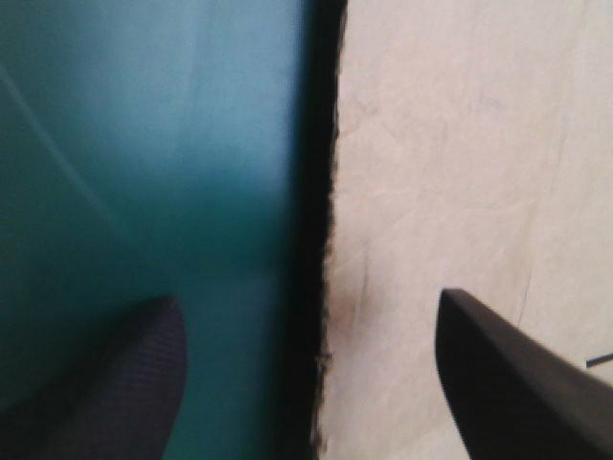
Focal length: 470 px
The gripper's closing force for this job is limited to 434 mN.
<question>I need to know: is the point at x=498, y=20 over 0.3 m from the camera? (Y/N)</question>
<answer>N</answer>
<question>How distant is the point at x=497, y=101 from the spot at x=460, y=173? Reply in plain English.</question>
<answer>I'd say 0.027 m.</answer>
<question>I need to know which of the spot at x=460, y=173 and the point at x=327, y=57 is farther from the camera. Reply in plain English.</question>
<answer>Looks like the spot at x=460, y=173.</answer>
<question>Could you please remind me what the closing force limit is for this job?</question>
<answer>The closing force limit for this job is 434 mN.</answer>
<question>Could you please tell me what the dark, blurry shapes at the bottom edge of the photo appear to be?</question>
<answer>They appear to be the fingers of the gripper that the camera is mounted on.</answer>
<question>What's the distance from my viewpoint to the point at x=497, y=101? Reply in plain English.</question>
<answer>Somewhere near 0.160 m.</answer>
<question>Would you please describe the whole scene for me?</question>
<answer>This is a close, slightly blurry view in which a smooth, dark teal surface fills the left side and a pale tan, cardboard-like sheet with a rough edge fills much of the right. A dark strip runs between them from top to bottom. Dark, out-of-focus gripper fingers reach in from the bottom of the view.</answer>
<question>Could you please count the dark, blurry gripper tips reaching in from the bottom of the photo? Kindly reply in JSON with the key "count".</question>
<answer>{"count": 2}</answer>
